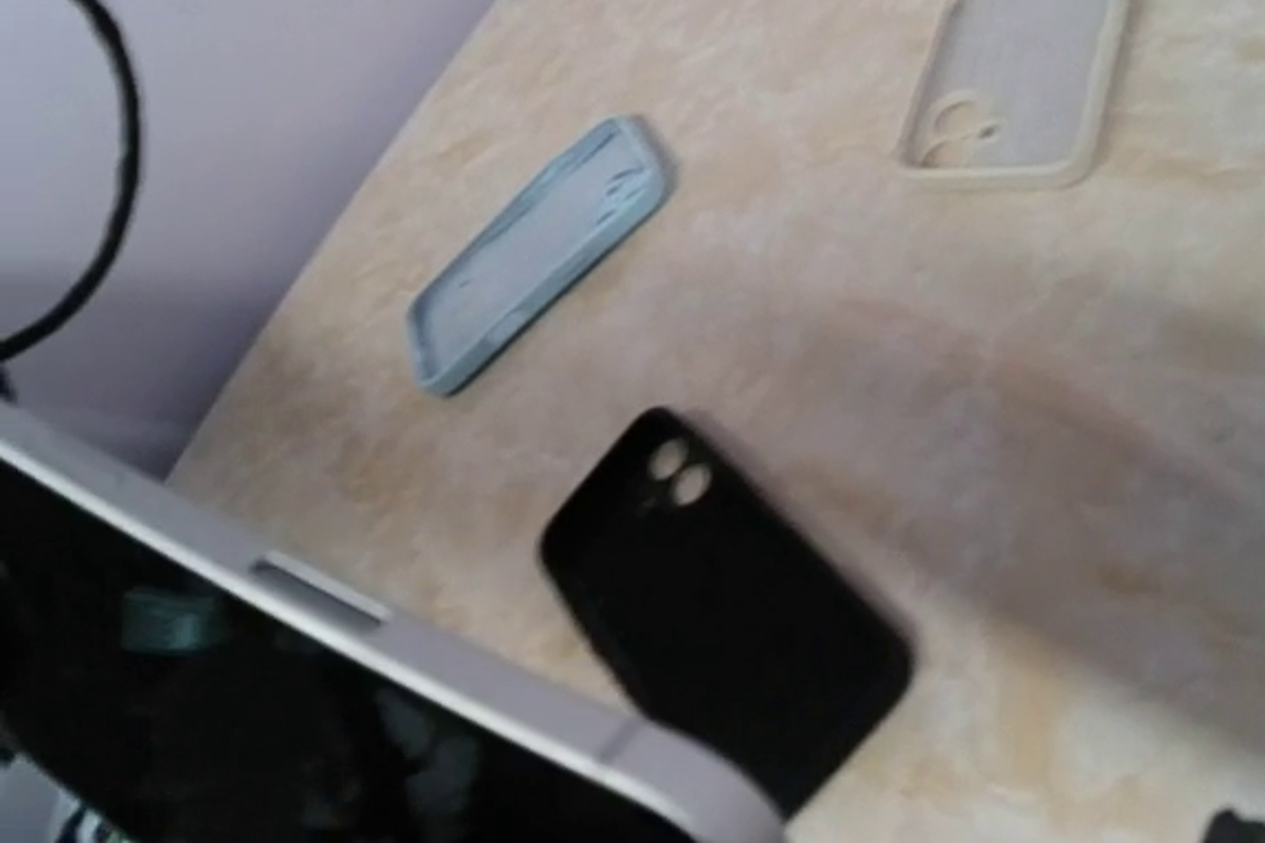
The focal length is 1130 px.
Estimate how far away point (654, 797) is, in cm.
8.4
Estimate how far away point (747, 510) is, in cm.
36.5
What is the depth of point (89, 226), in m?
0.635
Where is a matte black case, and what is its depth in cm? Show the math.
Pixel: (729, 627)
Opposite edges: (633, 700), (797, 533)
Size in pixels = sqrt((797 - 633)^2 + (700 - 533)^2) = 234 px
True size ≈ 7.7 cm
Depth = focal length * true size / size in pixels = 1130 * 7.7 / 234 = 37.2 cm
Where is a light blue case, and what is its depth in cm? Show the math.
Pixel: (606, 186)
Opposite edges: (413, 361), (650, 143)
Size in pixels = sqrt((650 - 413)^2 + (361 - 143)^2) = 322 px
True size ≈ 15.3 cm
Depth = focal length * true size / size in pixels = 1130 * 15.3 / 322 = 53.7 cm
